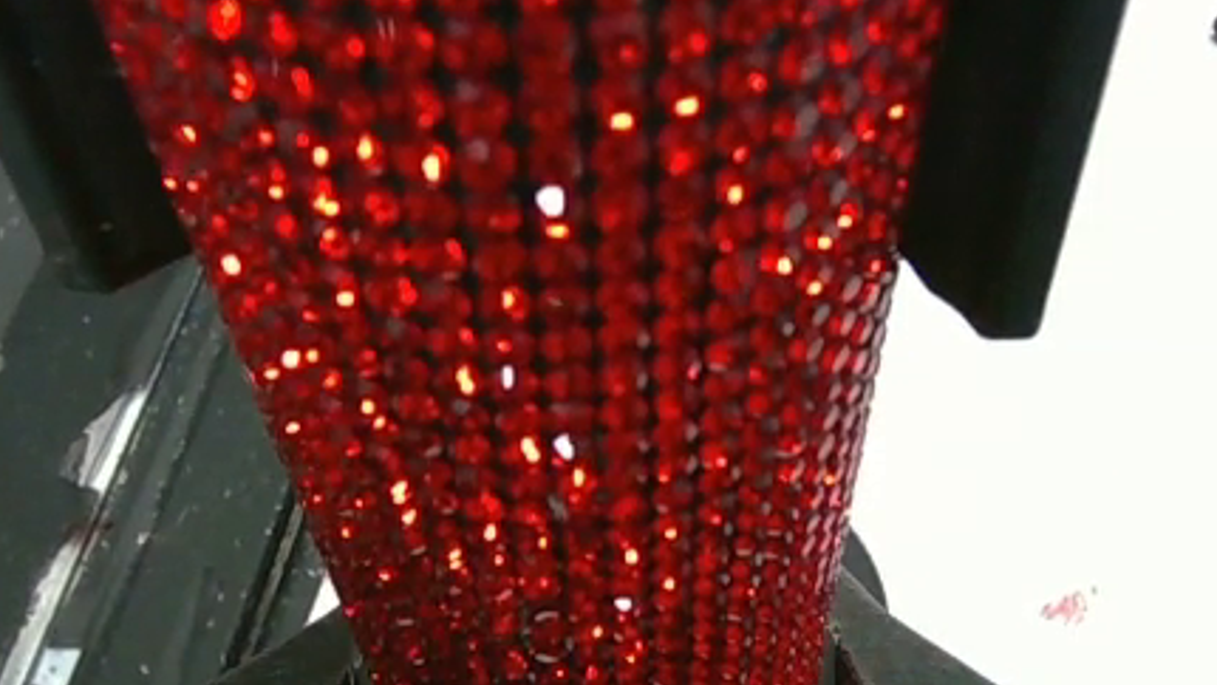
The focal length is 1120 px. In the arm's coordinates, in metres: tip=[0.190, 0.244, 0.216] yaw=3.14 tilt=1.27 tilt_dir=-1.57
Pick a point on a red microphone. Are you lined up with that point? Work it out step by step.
Red microphone: pixel (525, 29)
Where the gripper would land, going straight down: (621, 549)
Offset right in the picture ≈ 0.004 m
Offset up in the picture ≈ -0.007 m, ignoring height (the point only appears above the landing spot because of the viewpoint)
Picture right, in the arm's axes = (cos(yaw), sin(yaw)) = (cos(3.14), sin(3.14)) = (-1.000, 0.002)
Picture up, in the arm's axes = (-sin(yaw), cos(yaw)) = (-0.002, -1.000)
Move = offset right × picture right + offset up × picture up = 0.004 × (-1.000, 0.002) + (-0.007) × (-0.002, -1.000) = (-0.004, 0.007) m
Target = tip + move = (0.190, 0.244) + (-0.004, 0.007) = (0.186, 0.251) m
Distance to move = √((-0.004)² + 0.007²) = 0.008 m
Lined up (within 0.02 m)? 0.008 < 0.02, so yes
